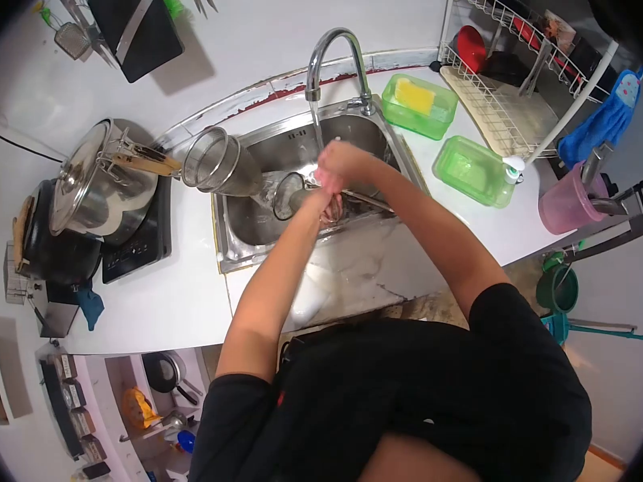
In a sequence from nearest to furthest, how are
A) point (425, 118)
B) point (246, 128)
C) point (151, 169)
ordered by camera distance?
point (151, 169), point (425, 118), point (246, 128)

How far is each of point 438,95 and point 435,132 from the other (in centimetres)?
10.3

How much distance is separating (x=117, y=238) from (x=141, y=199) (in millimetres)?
151

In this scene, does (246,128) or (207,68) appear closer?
(207,68)

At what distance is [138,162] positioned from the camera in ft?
1.263

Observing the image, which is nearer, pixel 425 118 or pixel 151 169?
pixel 151 169

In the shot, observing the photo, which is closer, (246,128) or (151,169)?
(151,169)

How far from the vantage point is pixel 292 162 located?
784mm

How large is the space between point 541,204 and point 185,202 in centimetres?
88.5

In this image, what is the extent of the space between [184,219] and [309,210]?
35.7 cm

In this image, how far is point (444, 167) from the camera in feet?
1.456

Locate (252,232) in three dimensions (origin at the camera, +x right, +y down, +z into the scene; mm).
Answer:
(-191, -25, 668)

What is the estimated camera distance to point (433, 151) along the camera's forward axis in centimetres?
48.3

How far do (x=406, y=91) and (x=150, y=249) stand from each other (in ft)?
2.330

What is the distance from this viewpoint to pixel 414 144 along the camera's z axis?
493 mm

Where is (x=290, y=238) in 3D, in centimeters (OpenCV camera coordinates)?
(-4.6, -0.4, 37.4)

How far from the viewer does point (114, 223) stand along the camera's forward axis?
0.520 m

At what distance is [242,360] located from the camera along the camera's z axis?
256 millimetres

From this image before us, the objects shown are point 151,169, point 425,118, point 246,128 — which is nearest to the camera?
point 151,169

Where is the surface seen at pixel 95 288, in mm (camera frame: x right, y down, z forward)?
(-804, 154, 586)

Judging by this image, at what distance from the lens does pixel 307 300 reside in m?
0.451

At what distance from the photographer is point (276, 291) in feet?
1.067

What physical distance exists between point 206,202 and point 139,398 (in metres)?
1.295
